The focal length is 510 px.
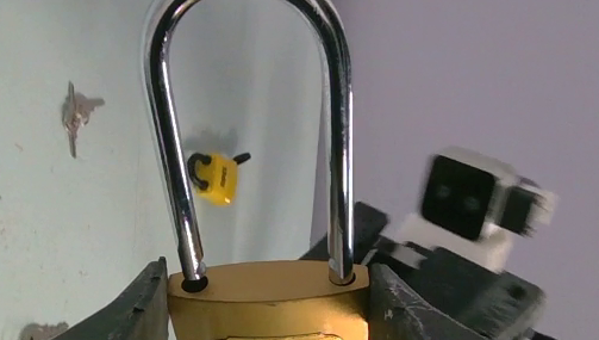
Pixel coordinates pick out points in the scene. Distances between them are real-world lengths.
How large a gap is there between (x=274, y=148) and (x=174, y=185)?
1.874 ft

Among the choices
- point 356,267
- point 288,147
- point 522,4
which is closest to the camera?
point 356,267

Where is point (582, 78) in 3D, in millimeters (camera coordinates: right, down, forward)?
(413, -132, 770)

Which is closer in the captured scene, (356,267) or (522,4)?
(356,267)

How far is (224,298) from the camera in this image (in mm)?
132

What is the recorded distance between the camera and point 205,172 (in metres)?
0.511

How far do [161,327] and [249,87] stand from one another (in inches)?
21.11

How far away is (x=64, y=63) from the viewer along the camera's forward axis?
365 mm

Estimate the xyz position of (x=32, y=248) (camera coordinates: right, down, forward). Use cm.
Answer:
(-18.3, 5.4, 34.0)

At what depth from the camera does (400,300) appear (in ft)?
0.369

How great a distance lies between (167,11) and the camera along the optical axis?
0.108 metres

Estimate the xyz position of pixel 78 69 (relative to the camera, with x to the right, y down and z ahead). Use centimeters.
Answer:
(-16.2, -7.3, 37.6)

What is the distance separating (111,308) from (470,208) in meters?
0.212

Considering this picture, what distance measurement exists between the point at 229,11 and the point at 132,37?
0.559ft

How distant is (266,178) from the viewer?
67.4cm

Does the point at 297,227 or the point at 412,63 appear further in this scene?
the point at 412,63

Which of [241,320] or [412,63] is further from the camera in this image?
[412,63]

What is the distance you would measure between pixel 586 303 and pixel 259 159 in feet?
1.655

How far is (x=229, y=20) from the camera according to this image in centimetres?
57.8

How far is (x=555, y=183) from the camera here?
2.491ft

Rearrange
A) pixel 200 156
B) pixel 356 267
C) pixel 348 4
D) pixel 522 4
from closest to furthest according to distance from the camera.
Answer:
1. pixel 356 267
2. pixel 200 156
3. pixel 522 4
4. pixel 348 4

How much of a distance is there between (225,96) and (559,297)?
55.0 centimetres

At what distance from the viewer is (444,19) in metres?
0.858
